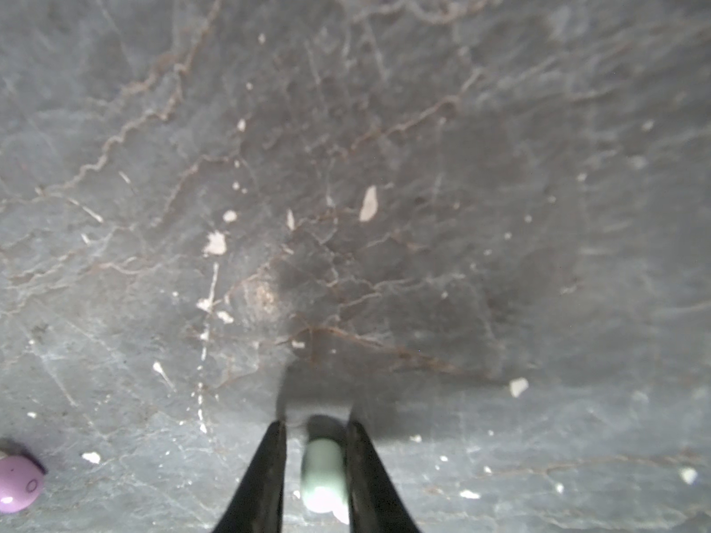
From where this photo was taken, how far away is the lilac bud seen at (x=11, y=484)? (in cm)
Roughly 10.0 centimeters from the viewpoint.
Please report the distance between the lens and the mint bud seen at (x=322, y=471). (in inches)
3.5 inches.
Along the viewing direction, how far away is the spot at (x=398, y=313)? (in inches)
3.0 inches.
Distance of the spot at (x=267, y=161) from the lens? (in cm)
Close to 6.1 centimeters.
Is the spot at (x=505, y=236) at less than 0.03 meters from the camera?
No
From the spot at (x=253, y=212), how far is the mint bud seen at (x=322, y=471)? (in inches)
Approximately 2.9 inches.
